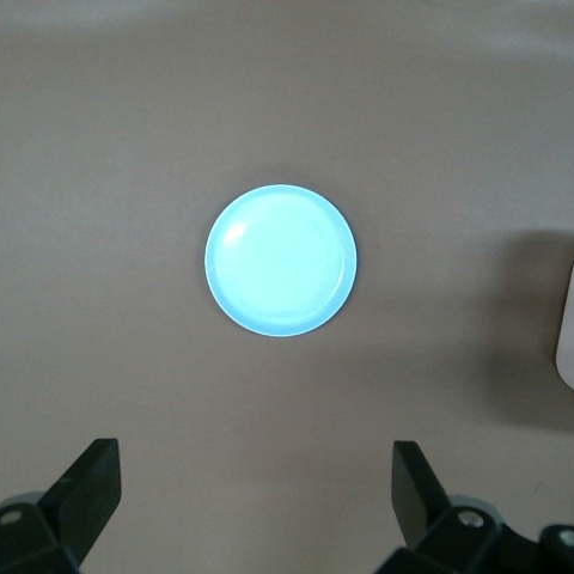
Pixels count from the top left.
Test: the blue plate located at column 279, row 260 width greater than 0.3 meters? Answer: nope
At what distance from the camera does the blue plate located at column 279, row 260 appear? Answer: roughly 0.582 meters
